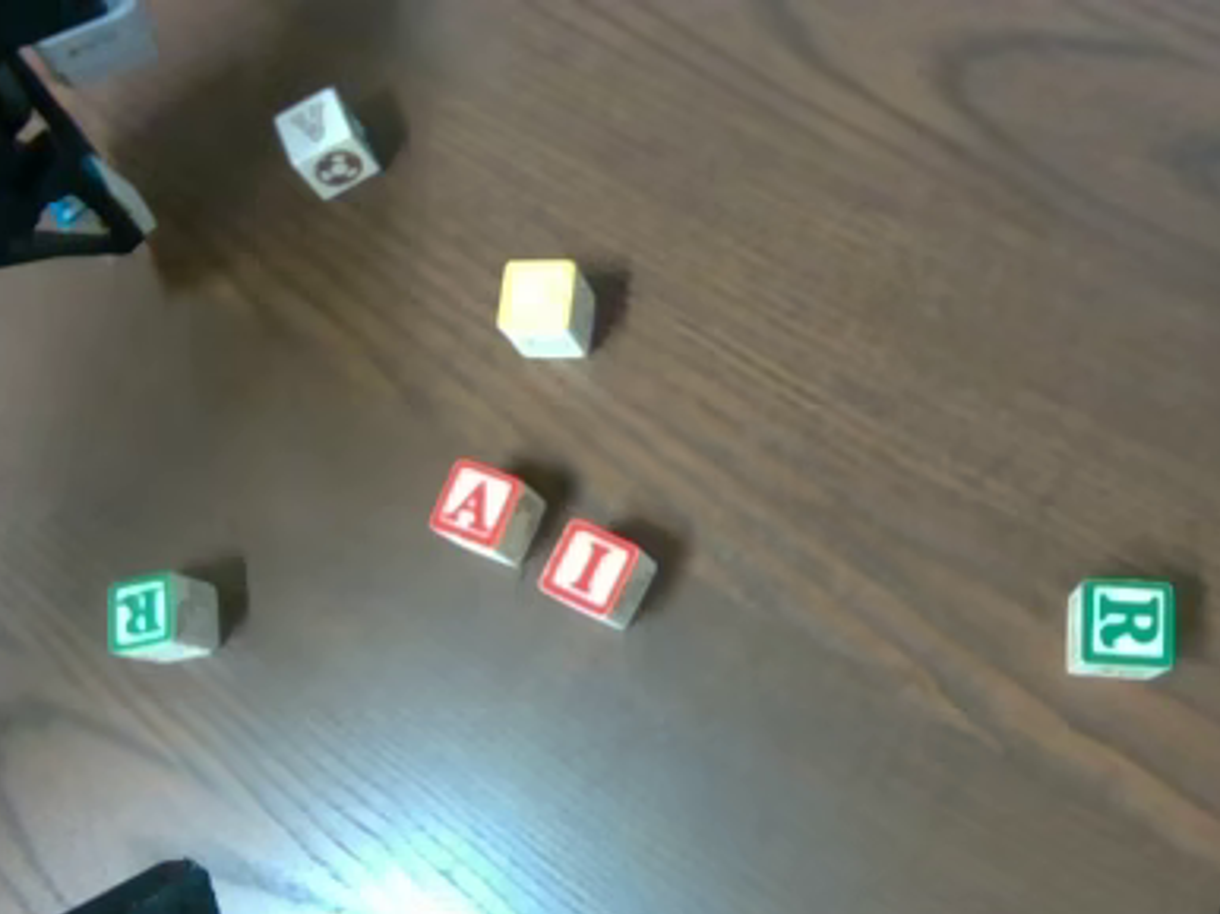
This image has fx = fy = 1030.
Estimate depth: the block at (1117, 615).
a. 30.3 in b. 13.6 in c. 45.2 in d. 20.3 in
b.
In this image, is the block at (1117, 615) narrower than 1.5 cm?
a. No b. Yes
a.
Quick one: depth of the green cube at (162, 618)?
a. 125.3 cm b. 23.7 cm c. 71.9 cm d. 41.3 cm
d.
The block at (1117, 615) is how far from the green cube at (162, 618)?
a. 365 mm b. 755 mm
a.
